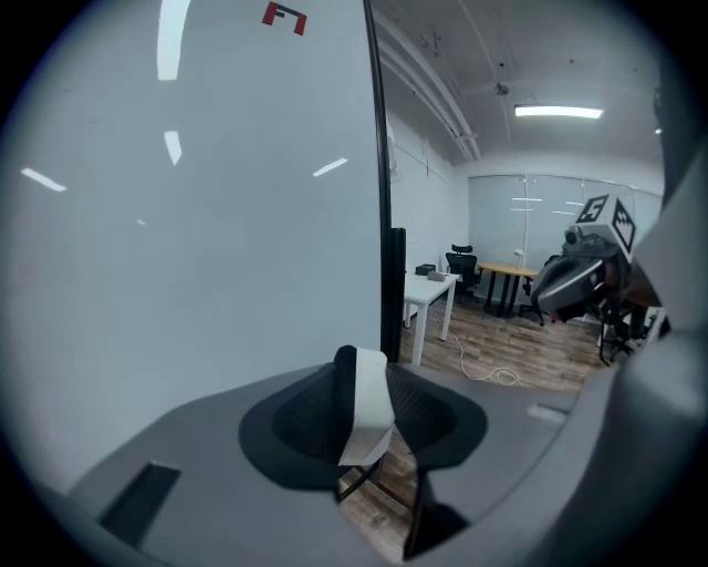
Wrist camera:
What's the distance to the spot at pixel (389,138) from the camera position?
~0.21 m
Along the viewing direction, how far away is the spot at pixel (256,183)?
~0.10 m
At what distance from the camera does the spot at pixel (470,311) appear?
~2.34 m
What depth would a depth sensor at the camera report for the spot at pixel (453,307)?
~2.52 m
